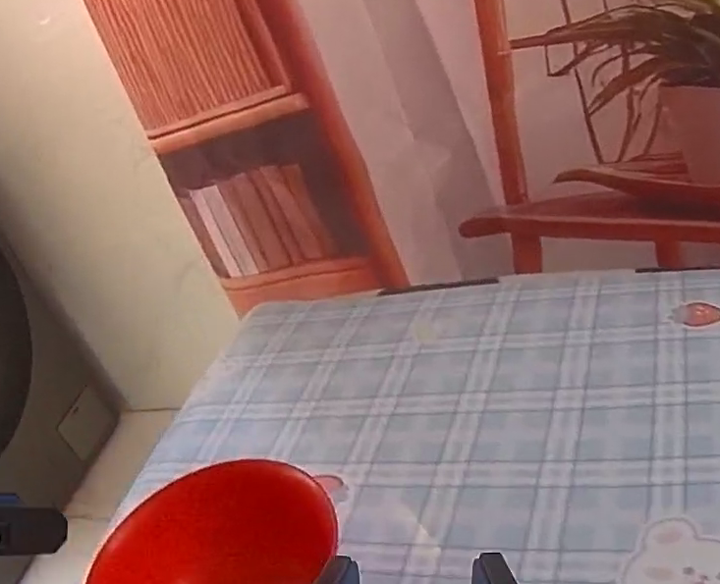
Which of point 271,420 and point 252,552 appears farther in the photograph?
point 271,420

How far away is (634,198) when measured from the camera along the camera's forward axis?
1.854 ft

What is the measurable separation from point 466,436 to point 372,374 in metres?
0.089

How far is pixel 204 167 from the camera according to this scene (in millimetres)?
675

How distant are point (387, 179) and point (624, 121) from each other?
20.4cm

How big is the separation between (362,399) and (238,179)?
0.324 meters

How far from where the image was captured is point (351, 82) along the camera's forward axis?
22.85 inches

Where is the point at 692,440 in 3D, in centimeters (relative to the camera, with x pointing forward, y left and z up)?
(30.8, -15.2, -6.5)

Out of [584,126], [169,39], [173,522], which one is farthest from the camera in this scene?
[169,39]

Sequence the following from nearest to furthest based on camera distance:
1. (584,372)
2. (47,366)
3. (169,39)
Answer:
(584,372) < (169,39) < (47,366)

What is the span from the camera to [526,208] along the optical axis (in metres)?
0.609

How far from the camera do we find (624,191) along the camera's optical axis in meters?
0.564

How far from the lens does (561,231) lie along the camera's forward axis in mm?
608

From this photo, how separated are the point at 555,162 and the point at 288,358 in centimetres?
26.8

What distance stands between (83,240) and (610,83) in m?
1.005

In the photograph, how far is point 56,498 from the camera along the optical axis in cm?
127.9

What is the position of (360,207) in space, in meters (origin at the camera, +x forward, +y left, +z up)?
(0.649, 0.001, 0.075)

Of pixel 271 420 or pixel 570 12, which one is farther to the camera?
pixel 570 12

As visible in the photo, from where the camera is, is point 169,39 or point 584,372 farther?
point 169,39

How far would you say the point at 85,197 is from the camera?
1191mm

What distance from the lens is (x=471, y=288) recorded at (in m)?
0.489

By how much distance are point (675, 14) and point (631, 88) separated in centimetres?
7.0

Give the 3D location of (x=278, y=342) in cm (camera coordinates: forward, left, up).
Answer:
(50.7, 5.6, -3.4)
